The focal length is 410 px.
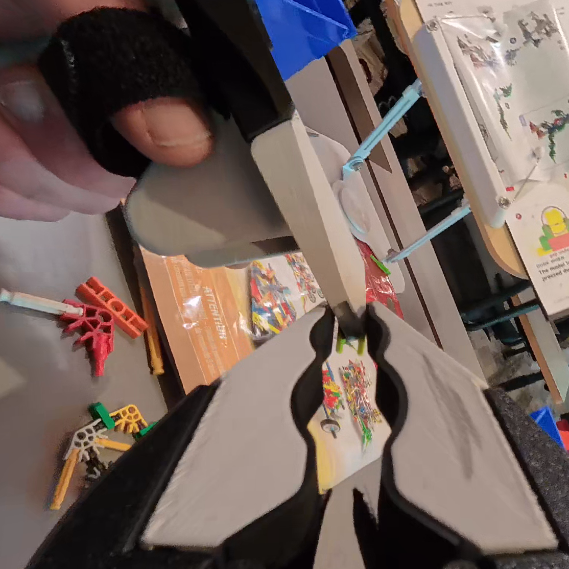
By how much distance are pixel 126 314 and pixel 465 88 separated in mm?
377

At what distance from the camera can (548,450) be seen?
0.068 metres

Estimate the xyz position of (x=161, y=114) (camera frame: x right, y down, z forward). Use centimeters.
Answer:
(-2.8, -4.0, 11.6)

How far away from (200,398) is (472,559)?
0.063 m

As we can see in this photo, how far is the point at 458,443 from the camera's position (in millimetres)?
72

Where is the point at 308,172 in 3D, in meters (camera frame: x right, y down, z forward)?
(0.008, -0.028, 0.117)

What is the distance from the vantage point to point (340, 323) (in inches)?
5.10

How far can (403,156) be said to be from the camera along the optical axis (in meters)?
2.722

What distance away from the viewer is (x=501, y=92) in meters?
0.427

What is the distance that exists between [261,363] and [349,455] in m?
0.249

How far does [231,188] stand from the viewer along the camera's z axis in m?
0.129

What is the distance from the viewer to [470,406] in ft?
0.265

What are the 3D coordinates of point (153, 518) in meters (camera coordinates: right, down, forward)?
(-0.021, 0.038, 0.066)

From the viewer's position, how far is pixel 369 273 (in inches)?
19.66

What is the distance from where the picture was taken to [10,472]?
0.592 ft
